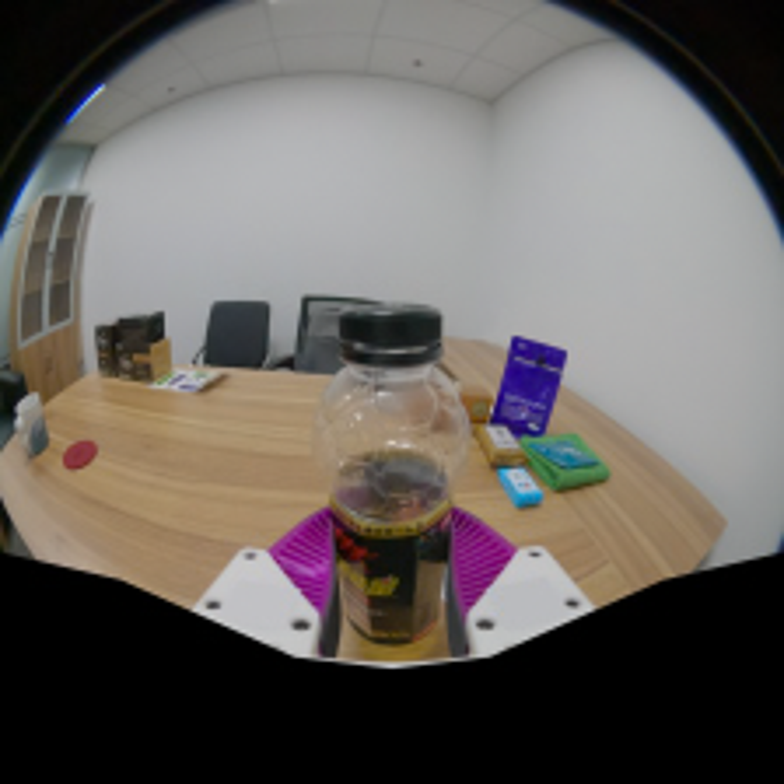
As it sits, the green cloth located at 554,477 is 27 millimetres tall.
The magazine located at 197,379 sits 644 millimetres from the camera.
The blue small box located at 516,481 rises 21 millimetres from the table.
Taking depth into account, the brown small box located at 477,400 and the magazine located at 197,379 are 654 millimetres apart.
